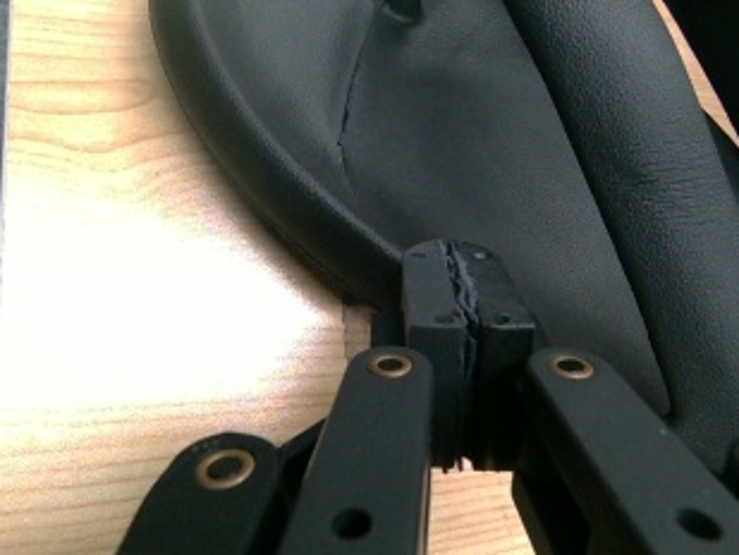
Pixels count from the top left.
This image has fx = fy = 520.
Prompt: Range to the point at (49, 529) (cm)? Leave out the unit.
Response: 9.9

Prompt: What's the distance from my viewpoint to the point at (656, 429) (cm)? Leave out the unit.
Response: 5.9

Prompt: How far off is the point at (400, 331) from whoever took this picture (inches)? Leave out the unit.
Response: 3.6

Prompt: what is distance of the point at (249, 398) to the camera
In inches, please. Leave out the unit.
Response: 4.5

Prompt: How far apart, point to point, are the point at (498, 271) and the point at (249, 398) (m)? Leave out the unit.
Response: 0.061

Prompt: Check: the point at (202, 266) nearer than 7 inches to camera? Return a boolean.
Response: True

